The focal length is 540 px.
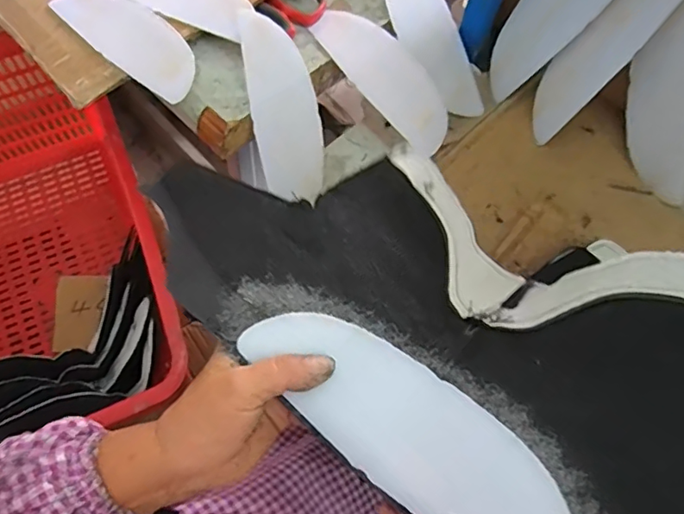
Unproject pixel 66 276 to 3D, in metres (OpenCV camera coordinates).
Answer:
(-0.452, 0.032, 0.842)

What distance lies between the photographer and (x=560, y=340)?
1.063ft

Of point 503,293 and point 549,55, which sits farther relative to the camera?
point 549,55

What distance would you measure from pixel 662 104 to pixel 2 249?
0.92m

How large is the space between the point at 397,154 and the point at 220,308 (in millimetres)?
184

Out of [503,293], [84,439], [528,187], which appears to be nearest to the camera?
[84,439]

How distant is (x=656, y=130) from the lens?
21.73 inches

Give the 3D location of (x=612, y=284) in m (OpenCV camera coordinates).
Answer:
(0.154, 0.017, 0.334)

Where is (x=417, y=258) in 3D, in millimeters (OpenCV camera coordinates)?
(50, 2, 379)

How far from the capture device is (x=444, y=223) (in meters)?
0.41

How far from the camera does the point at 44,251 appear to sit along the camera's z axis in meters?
0.85

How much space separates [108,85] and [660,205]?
0.54m

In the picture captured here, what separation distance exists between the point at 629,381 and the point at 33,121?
0.91 metres

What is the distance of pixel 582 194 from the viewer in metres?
0.56

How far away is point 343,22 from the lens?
0.59 meters

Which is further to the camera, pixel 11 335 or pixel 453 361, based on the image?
pixel 11 335

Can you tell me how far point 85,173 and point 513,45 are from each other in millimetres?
715

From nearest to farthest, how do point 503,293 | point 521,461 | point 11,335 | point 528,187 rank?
point 521,461 < point 503,293 < point 528,187 < point 11,335

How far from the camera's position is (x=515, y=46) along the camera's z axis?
23.34 inches

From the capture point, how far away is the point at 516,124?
23.55 inches

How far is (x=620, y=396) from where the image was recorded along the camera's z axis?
0.29 metres

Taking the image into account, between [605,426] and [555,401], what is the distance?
0.085 feet

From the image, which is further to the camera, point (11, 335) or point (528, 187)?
point (11, 335)
